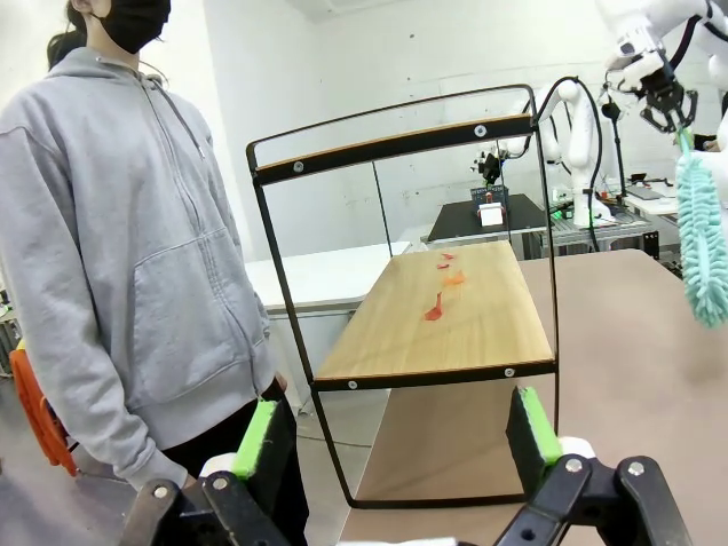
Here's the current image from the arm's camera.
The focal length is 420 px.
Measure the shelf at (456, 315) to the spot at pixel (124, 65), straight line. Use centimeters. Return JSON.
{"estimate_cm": 55.0}

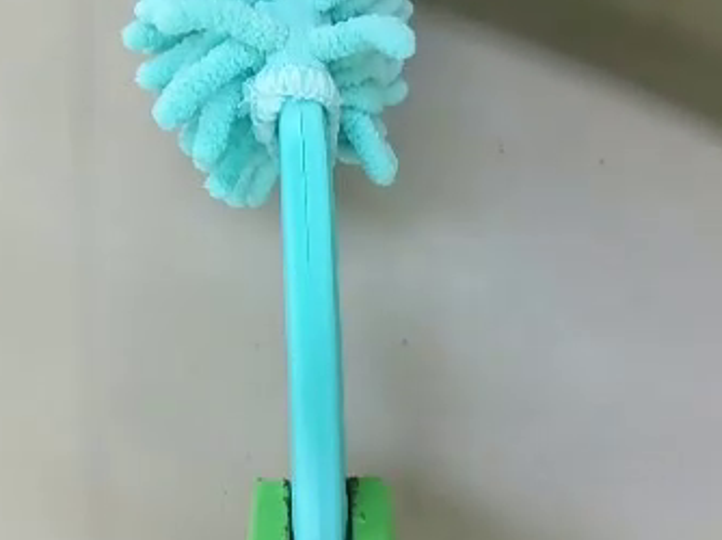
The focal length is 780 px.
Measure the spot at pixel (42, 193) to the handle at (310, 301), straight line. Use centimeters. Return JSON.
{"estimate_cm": 20.6}

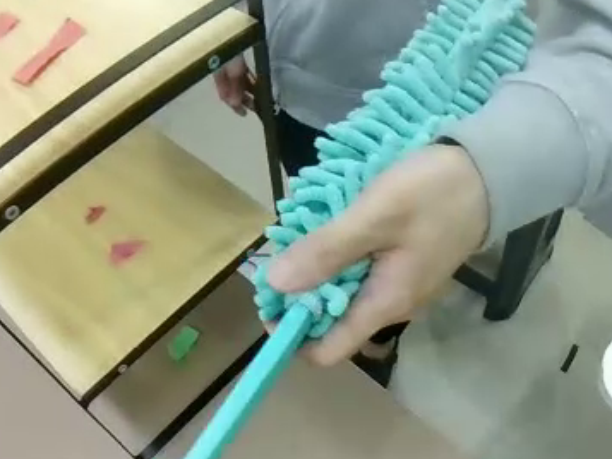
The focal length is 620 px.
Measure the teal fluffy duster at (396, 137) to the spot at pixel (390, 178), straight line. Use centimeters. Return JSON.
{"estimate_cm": 3.9}

